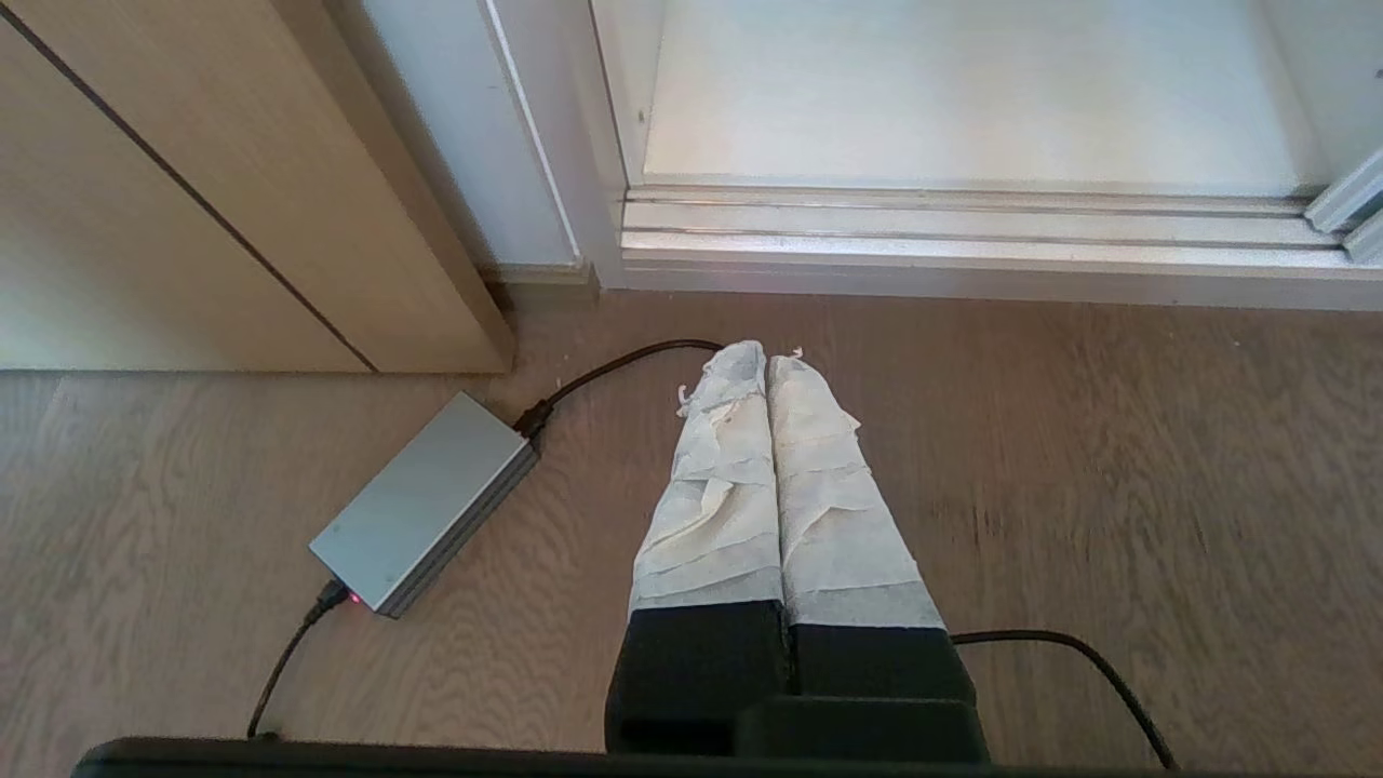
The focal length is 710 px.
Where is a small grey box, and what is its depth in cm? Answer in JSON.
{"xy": [386, 544], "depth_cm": 67.3}
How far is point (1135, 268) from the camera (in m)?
0.770
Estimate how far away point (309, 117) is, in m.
0.443
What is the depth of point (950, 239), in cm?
78.5
